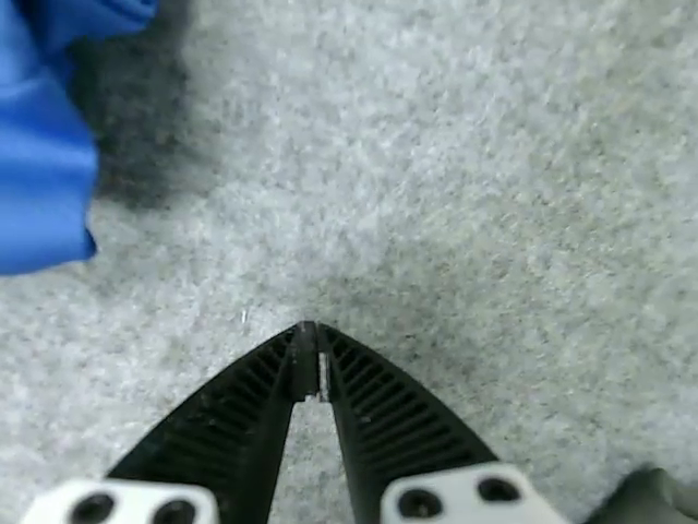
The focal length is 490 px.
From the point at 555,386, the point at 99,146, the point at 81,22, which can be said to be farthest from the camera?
the point at 555,386

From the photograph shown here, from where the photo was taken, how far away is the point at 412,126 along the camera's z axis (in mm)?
106

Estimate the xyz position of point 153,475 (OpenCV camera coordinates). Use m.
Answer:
(-0.029, 0.035, 0.079)

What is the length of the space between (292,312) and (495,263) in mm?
49

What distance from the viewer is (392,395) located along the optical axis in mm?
96

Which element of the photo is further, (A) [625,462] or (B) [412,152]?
(A) [625,462]

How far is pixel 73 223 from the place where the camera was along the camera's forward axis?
0.081 metres

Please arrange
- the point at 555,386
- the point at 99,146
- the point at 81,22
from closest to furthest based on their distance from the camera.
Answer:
the point at 81,22
the point at 99,146
the point at 555,386

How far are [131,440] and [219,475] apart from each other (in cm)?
5.6

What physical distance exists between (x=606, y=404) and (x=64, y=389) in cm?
13.6

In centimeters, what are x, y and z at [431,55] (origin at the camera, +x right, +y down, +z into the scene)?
(1.9, -4.1, 10.2)

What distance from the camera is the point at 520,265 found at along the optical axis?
11.7 centimetres

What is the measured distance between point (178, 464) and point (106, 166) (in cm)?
6.1

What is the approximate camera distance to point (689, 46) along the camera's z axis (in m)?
0.104

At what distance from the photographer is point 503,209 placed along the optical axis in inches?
4.44

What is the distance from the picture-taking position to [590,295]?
0.121 metres

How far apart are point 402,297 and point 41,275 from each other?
0.082 metres

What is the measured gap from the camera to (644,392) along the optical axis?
0.428 ft

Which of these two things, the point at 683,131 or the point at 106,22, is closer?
the point at 106,22

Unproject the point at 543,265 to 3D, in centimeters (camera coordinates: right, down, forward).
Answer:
(4.9, 0.2, 11.8)

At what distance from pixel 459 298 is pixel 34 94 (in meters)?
0.093

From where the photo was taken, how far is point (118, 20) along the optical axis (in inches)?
3.39

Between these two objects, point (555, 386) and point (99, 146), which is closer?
point (99, 146)
